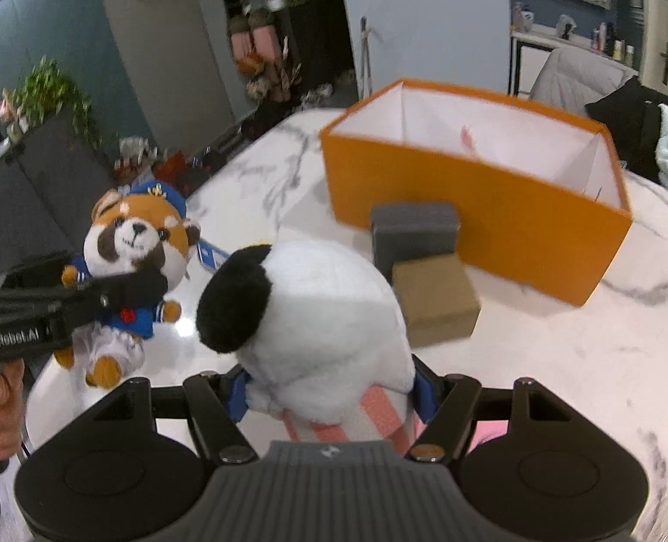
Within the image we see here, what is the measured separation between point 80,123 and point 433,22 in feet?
6.108

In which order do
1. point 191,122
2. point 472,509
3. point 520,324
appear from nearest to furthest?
point 472,509, point 520,324, point 191,122

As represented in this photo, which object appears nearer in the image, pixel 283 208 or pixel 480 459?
pixel 480 459

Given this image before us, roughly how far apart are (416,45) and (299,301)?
1924 mm

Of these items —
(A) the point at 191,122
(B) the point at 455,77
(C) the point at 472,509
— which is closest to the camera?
(C) the point at 472,509

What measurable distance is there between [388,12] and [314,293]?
1.940m

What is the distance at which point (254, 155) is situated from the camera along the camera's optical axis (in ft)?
1.796

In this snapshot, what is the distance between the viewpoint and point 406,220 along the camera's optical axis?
0.259 metres

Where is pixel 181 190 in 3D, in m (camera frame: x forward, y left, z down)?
(1.847, 0.955, -0.514)

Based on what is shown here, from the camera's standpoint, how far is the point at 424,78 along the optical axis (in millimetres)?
1599

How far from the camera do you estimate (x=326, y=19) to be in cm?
256.0

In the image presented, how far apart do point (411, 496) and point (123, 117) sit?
2289 millimetres

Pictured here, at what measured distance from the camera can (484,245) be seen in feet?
0.913

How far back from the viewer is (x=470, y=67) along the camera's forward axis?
4.675 ft

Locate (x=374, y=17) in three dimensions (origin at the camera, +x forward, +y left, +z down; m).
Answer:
(1.406, -0.225, -1.430)

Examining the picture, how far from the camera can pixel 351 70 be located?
10.409ft

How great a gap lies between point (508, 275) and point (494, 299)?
0.096 ft

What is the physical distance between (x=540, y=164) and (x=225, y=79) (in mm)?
2625

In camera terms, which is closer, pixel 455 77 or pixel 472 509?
pixel 472 509

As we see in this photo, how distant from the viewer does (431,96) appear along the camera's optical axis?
0.397 m

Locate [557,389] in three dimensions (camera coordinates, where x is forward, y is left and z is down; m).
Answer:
(0.210, -0.185, 0.096)

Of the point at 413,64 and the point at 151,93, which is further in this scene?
the point at 151,93

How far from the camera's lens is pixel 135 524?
3.1cm
